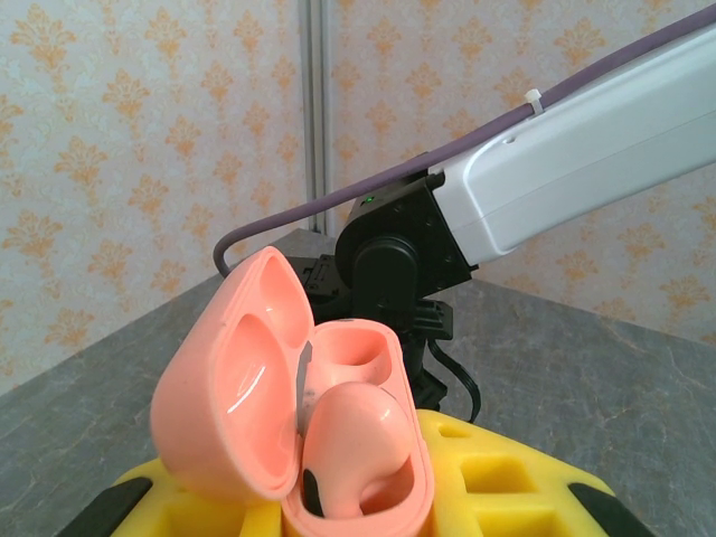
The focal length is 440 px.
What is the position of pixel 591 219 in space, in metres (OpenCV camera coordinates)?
(0.349, -0.073, 0.640)

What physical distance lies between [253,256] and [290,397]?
0.031 m

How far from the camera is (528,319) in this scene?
615 mm

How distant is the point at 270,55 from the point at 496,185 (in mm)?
595

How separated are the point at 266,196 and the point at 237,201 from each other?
6.9 cm

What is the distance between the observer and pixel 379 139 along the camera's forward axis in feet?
2.516

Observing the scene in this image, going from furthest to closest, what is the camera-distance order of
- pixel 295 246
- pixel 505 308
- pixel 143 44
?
1. pixel 295 246
2. pixel 505 308
3. pixel 143 44

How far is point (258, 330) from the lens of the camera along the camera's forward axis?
0.072 metres

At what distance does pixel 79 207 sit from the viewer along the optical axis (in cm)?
50.3

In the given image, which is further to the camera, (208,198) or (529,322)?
(208,198)

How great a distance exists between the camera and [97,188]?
0.514m

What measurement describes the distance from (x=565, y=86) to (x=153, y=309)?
58.8 centimetres

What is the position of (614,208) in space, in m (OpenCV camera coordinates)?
(0.371, -0.086, 0.618)

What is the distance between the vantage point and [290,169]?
2.648ft

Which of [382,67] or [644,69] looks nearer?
[644,69]

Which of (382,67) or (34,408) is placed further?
(382,67)

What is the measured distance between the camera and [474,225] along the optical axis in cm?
21.8

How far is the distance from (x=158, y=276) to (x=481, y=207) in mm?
531

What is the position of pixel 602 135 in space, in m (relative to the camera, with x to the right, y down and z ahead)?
(0.112, -0.060, 0.196)

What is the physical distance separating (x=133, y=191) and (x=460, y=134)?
1.575 ft

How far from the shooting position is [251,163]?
2.358 feet

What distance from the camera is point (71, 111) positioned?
0.467 m

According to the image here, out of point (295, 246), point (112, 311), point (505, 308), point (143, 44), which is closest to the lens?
point (143, 44)
